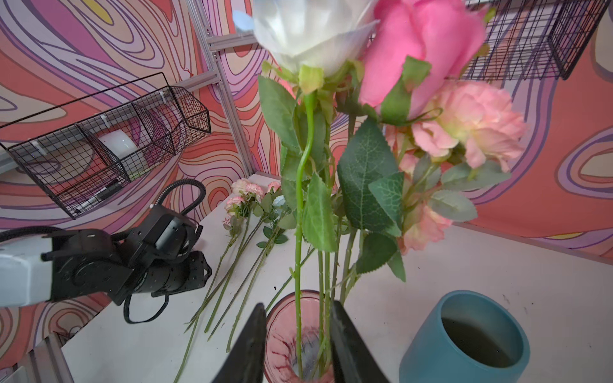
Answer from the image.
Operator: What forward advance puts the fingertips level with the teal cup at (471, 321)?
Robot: 97 mm
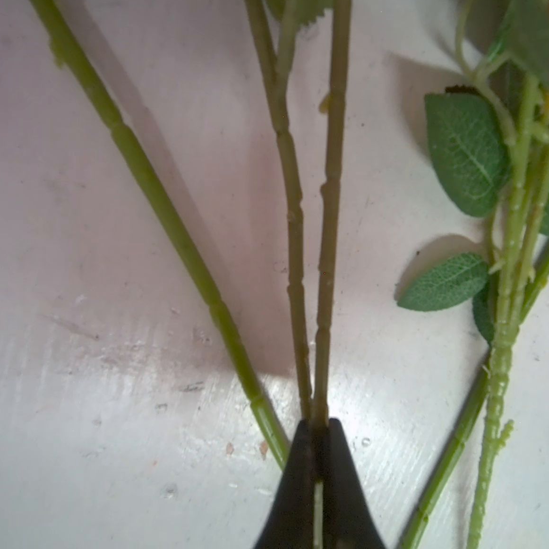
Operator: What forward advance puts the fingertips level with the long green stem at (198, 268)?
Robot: 23 mm
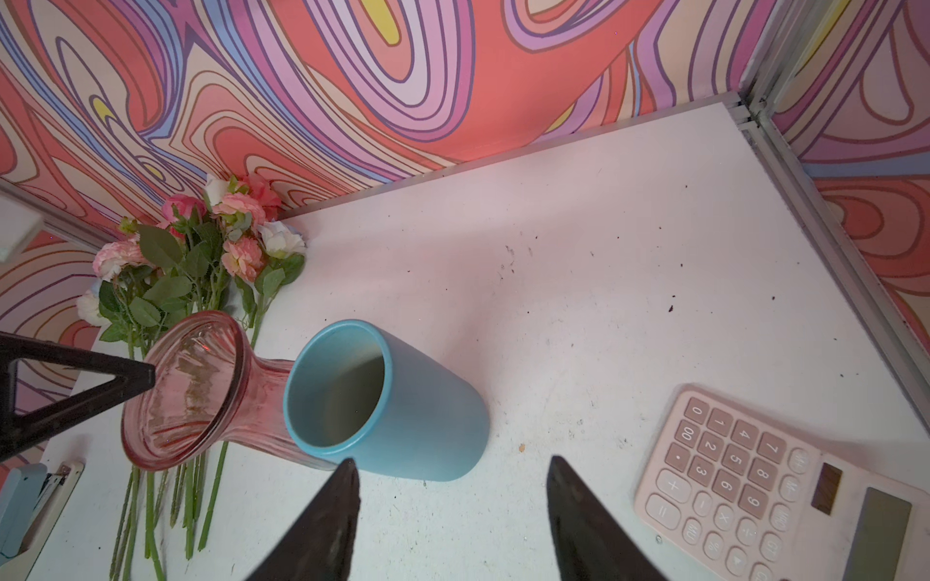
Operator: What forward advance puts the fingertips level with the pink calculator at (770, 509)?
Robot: 92 mm
